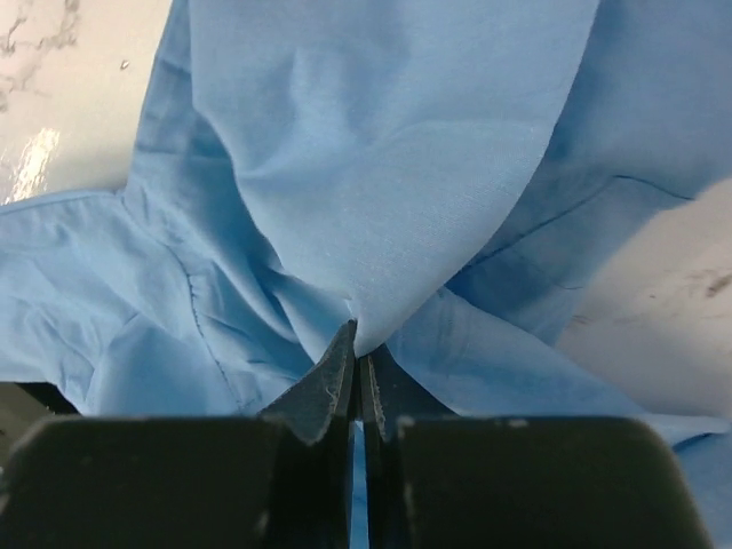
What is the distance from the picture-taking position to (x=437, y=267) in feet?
0.46

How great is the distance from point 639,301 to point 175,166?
0.741 ft

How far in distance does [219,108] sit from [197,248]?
0.266 ft

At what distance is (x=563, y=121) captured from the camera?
170 millimetres

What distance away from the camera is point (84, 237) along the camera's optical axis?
0.834ft

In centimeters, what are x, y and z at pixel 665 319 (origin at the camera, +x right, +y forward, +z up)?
(14.0, 20.5, -2.0)

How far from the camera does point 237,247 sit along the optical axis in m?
0.23

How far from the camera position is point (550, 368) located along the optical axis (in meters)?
0.20

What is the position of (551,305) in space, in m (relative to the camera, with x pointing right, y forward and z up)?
(0.088, 0.208, -0.014)

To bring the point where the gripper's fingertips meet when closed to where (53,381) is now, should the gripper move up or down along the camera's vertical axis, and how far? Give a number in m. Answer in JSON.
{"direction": "down", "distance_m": 0.058}

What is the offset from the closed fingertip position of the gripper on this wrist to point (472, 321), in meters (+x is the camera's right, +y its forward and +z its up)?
(0.049, 0.046, 0.001)

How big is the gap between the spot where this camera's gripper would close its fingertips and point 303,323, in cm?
9.3

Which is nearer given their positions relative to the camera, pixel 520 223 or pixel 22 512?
pixel 22 512

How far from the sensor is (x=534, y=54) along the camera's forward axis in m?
0.15

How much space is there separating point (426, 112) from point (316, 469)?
0.440ft

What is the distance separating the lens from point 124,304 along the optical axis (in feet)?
0.92

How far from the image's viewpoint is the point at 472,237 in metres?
0.14

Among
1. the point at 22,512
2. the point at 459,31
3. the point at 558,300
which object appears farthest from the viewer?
the point at 558,300

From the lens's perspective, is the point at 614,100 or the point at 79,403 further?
the point at 79,403

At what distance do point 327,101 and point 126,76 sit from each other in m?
0.12

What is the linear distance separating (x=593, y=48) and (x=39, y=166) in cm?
28.2

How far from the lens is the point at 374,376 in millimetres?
100

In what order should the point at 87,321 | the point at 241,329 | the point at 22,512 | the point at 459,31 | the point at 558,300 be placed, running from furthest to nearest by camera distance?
the point at 87,321
the point at 241,329
the point at 558,300
the point at 459,31
the point at 22,512

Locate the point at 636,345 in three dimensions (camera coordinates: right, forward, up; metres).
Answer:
(0.132, 0.214, -0.034)

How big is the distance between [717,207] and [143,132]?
0.25 metres

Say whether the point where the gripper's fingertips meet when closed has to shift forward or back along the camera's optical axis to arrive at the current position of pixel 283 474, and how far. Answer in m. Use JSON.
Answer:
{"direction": "back", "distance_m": 0.112}

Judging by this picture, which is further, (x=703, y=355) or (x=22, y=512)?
(x=703, y=355)
